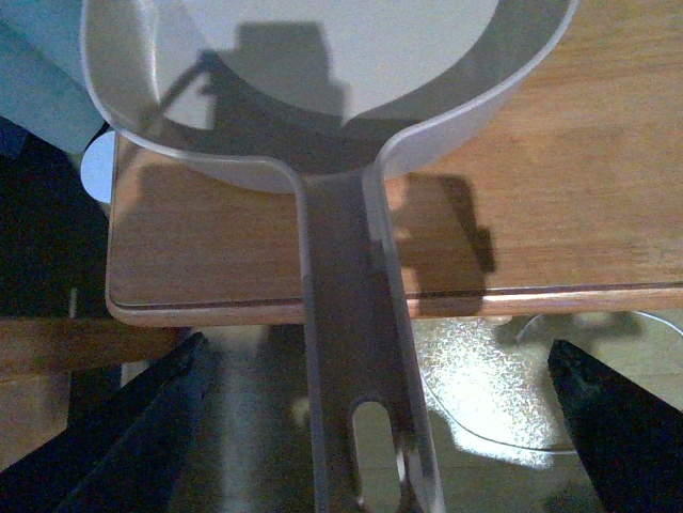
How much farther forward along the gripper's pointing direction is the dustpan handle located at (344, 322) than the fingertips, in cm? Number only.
2.5
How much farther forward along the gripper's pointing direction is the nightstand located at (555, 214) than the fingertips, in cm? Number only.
10.6
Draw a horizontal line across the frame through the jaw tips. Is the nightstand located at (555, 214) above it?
yes
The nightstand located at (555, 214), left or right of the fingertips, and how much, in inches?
right by 3.6
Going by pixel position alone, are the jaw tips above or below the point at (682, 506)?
above
